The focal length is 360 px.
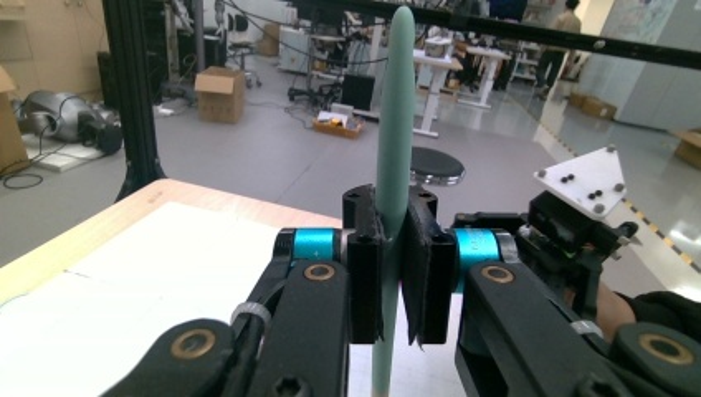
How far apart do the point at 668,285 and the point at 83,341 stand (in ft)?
7.907

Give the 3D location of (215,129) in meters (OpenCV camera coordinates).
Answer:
(-1.034, -0.522, 2.743)

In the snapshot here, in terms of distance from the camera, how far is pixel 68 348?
0.353m

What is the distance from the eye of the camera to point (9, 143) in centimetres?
176.1

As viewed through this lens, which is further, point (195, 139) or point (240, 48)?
point (240, 48)

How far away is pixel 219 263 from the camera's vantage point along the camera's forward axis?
49.3 centimetres

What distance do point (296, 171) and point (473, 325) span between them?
2.265 metres

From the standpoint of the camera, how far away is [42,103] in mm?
2006

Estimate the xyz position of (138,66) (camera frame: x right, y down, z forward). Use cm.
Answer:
(-70.3, -43.3, 117.6)

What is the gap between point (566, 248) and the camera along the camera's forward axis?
256 mm

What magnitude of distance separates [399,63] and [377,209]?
37 millimetres

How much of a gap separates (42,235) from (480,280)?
1889 millimetres

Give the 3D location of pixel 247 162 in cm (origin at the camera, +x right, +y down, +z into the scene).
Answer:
(-66.3, -22.4, 229.5)

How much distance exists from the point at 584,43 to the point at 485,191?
1702mm

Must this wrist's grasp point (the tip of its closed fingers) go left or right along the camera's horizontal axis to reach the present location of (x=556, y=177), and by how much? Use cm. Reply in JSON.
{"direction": "right", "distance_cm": 13.4}

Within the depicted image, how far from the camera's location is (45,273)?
432mm

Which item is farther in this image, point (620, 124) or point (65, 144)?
point (620, 124)

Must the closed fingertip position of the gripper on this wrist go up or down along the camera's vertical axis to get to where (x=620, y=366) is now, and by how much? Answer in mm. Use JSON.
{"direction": "down", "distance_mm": 19}

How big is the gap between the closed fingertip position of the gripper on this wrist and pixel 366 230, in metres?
0.028

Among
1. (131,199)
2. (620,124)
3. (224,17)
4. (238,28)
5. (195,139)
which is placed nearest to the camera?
(131,199)

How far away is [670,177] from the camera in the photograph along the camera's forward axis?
3.375 metres

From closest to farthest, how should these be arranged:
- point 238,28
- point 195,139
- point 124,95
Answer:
point 124,95 < point 195,139 < point 238,28

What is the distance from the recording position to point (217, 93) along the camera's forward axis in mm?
2779

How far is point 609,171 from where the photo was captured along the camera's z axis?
25.0 cm

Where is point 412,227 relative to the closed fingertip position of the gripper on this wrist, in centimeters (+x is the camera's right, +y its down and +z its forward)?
(0.6, 0.0, -2.2)

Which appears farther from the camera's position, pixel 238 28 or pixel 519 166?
pixel 238 28

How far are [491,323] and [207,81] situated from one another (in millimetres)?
3036
